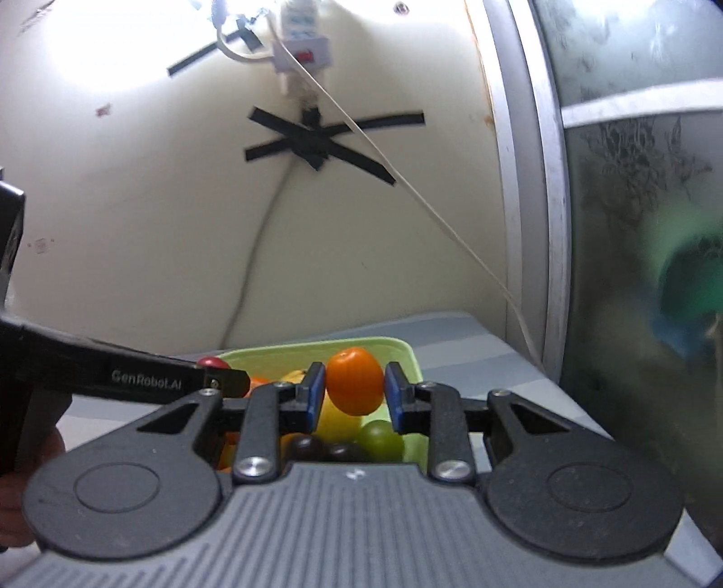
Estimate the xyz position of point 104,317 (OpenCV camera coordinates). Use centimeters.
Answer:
(-41.0, 4.0, 44.2)

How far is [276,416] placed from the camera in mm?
80

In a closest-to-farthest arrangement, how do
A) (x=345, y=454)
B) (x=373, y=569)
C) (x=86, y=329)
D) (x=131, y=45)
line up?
(x=373, y=569) → (x=345, y=454) → (x=131, y=45) → (x=86, y=329)

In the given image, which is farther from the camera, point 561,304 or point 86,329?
point 86,329

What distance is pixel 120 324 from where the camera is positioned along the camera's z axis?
0.447 meters

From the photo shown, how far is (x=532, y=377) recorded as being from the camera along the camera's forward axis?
0.870 ft

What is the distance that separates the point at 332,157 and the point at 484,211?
8.65 inches

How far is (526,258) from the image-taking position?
41.7 centimetres

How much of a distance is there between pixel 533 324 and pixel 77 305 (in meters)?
0.739

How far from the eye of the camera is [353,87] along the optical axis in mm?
382

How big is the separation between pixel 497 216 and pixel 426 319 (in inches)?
7.01

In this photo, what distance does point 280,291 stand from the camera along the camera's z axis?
0.450 m

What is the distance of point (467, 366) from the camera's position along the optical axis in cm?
31.1

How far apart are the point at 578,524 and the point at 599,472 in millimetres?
16

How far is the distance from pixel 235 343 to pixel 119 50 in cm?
51.8

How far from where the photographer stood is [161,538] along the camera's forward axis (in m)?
0.034

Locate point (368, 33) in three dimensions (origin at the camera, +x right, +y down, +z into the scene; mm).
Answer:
(19, -353, 359)

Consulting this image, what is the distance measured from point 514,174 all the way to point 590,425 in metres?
0.325

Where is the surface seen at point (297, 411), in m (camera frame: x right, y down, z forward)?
(-0.017, 0.036, 0.096)

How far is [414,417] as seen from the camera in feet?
0.317

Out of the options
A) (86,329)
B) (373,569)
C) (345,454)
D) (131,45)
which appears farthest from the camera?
(86,329)

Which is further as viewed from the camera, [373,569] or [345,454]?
[345,454]

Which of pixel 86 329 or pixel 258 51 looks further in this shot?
pixel 86 329
